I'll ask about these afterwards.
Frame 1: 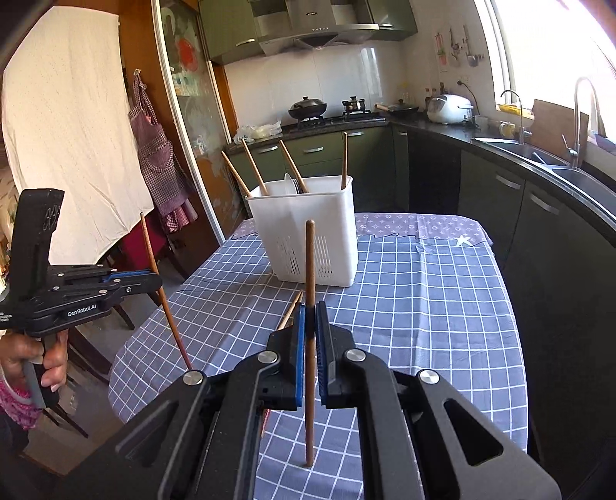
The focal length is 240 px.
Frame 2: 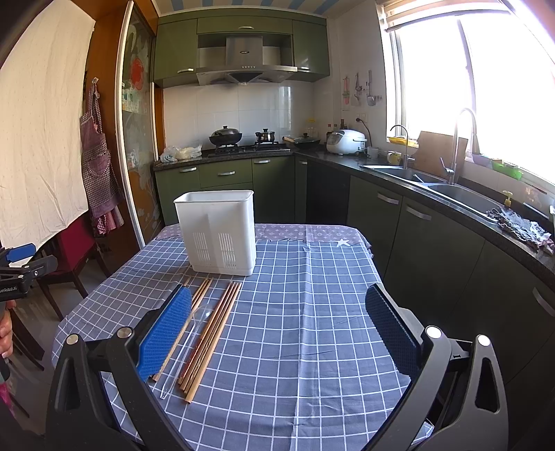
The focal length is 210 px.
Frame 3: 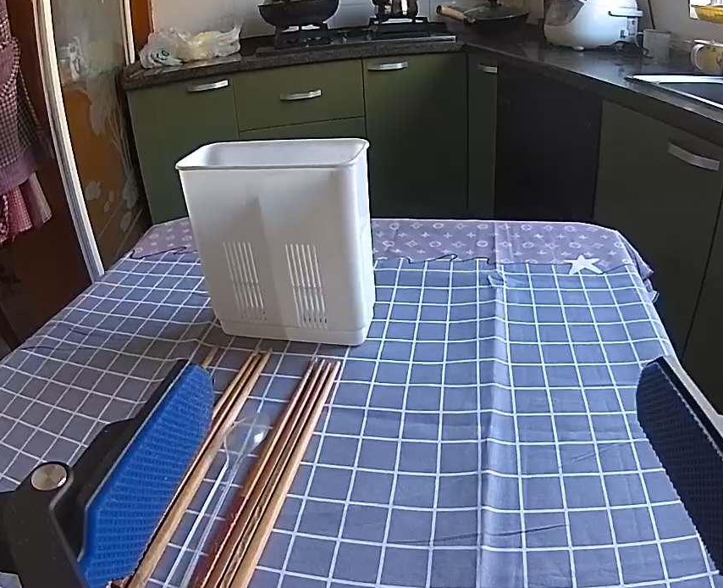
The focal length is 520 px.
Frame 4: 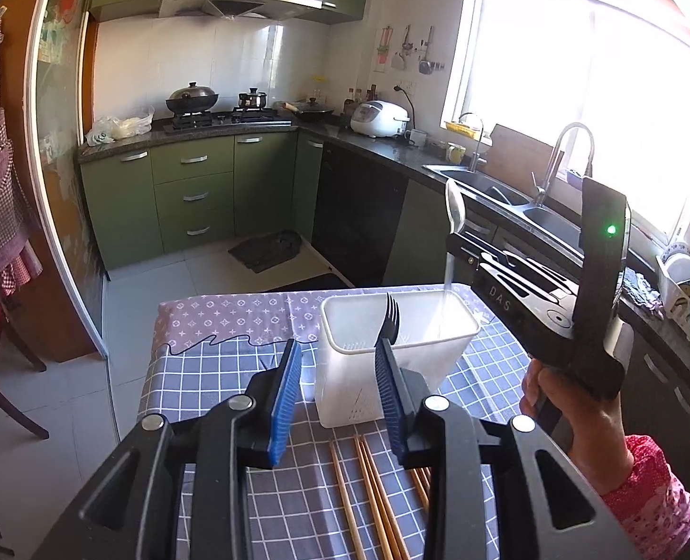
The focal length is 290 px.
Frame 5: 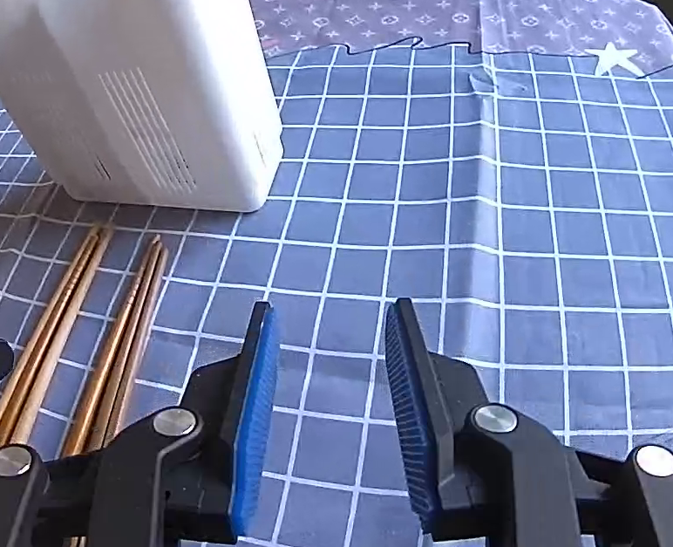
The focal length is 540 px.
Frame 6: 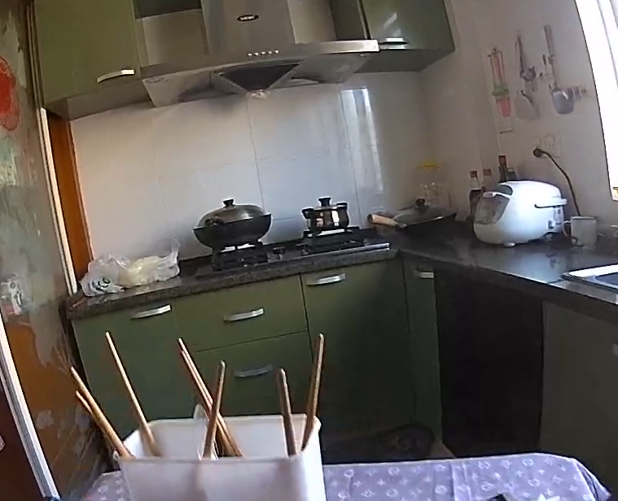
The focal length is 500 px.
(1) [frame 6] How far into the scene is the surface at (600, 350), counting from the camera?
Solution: ~85.6 cm
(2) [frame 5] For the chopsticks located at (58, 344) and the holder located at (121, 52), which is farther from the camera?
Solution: the chopsticks
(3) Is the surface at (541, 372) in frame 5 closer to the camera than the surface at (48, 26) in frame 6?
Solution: yes
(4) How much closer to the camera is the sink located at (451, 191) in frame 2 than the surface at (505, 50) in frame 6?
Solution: 105.3 cm
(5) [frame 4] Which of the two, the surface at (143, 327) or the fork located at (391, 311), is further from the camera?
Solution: the surface at (143, 327)
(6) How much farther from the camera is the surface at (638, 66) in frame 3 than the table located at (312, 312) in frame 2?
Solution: 83.3 cm
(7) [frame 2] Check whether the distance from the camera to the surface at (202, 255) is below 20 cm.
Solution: no
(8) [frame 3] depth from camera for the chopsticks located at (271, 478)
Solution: ~32.1 cm
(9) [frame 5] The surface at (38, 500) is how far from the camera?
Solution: ~6.7 cm
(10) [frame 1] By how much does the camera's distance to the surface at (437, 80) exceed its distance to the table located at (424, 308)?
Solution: ~101.6 cm
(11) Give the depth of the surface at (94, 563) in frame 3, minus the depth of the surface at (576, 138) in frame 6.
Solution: -151.2 cm
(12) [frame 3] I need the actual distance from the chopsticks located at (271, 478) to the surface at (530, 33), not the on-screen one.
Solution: ~204.3 cm
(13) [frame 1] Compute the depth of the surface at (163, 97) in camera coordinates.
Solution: ~90.9 cm
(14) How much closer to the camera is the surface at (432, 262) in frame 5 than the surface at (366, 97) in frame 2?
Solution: 125.3 cm
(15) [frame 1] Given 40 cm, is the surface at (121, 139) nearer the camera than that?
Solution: no
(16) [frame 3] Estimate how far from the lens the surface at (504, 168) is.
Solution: ~165.8 cm
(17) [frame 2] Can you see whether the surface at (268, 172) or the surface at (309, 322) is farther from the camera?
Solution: the surface at (268, 172)
